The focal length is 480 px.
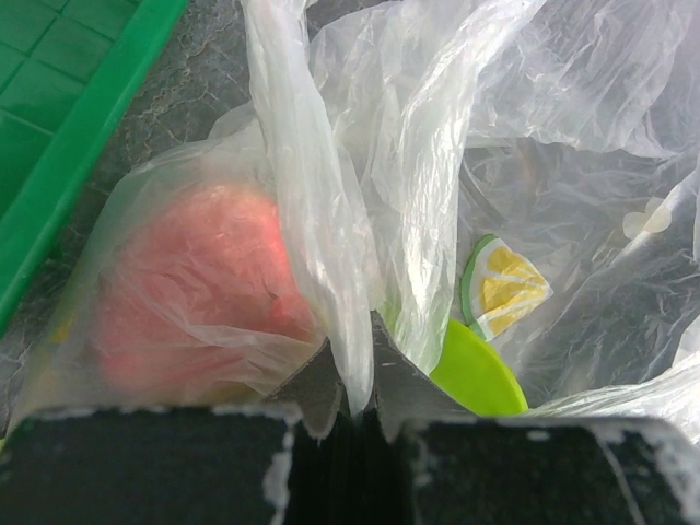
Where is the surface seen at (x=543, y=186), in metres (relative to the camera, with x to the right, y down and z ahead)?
(0.110, -0.043, 0.265)

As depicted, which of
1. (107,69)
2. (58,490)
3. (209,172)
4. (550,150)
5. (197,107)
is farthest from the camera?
(550,150)

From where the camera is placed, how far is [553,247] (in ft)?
0.880

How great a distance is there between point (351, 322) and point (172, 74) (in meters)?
0.170

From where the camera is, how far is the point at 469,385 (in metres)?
0.198

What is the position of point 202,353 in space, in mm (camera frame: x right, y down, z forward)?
(-49, 31, 161)

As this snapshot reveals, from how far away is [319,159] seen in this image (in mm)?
118

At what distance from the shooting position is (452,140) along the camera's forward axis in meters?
0.157

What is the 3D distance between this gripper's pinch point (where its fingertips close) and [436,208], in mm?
44

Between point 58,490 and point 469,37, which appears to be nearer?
point 58,490

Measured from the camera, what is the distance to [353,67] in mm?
165

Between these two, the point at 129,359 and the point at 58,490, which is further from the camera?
the point at 129,359

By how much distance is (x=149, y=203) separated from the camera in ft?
0.592

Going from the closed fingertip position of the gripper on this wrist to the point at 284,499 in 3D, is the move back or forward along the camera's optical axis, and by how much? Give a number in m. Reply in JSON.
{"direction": "back", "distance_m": 0.117}

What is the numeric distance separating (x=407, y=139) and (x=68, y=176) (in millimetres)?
100

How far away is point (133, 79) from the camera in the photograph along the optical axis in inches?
5.81

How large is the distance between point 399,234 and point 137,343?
96 mm

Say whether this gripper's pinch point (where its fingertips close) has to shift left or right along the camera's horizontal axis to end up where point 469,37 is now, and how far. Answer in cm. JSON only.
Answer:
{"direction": "right", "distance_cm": 3.7}

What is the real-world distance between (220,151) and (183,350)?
84 mm

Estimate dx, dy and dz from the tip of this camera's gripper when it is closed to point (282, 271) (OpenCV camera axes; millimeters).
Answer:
(-26, -16, 14)

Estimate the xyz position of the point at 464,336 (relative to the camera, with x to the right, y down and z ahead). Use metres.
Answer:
(0.049, 0.032, 0.202)

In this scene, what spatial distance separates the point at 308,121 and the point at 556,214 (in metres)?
0.195

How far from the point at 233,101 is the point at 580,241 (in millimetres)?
200

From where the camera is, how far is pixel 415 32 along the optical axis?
163 mm

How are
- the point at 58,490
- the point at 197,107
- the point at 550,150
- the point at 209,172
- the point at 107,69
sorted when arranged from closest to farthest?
the point at 58,490 < the point at 107,69 < the point at 209,172 < the point at 197,107 < the point at 550,150

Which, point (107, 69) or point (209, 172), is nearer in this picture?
point (107, 69)

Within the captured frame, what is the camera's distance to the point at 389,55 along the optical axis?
0.163 meters
